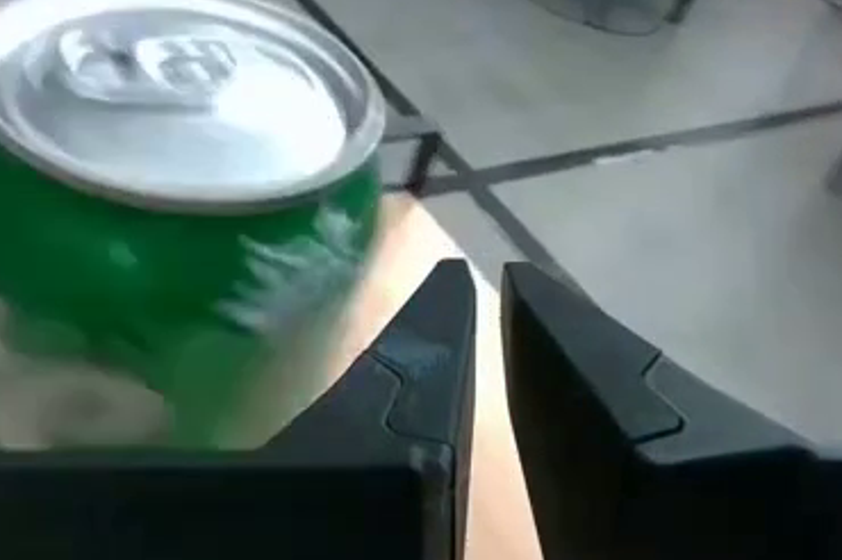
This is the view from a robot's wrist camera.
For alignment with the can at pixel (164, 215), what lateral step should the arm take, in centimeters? left by 4.8 cm
